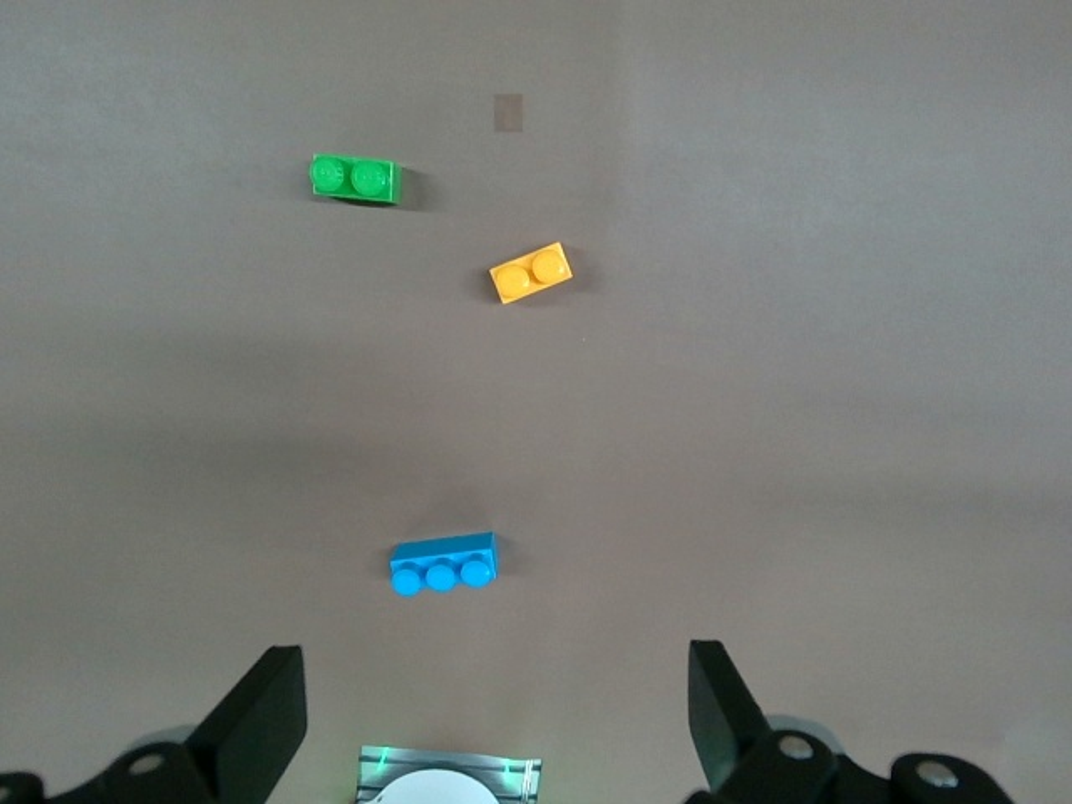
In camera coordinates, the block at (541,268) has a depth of 52.5 centimetres.
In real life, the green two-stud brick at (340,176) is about 6.9 centimetres long.
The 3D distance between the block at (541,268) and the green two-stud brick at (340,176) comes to 17.1 centimetres.
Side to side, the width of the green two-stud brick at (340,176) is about 3.2 centimetres.
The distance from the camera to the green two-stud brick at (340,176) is 50.0 centimetres.
